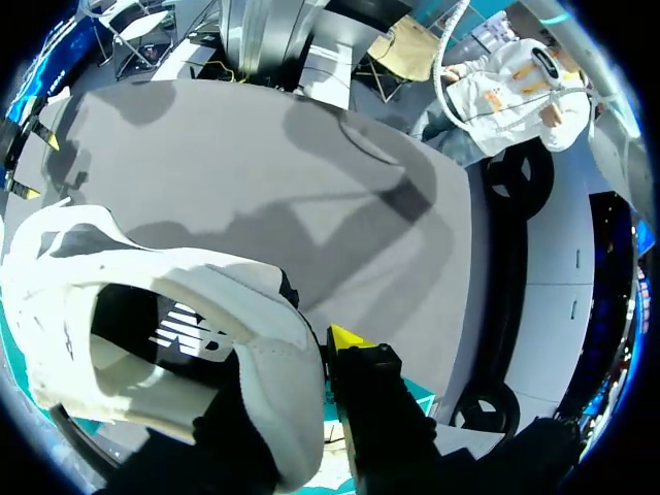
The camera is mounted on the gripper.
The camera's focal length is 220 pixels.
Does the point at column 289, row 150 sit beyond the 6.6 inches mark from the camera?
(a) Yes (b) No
a

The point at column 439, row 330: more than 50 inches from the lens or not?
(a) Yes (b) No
b

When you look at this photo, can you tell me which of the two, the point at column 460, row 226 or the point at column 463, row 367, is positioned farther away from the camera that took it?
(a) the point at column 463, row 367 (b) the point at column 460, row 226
a

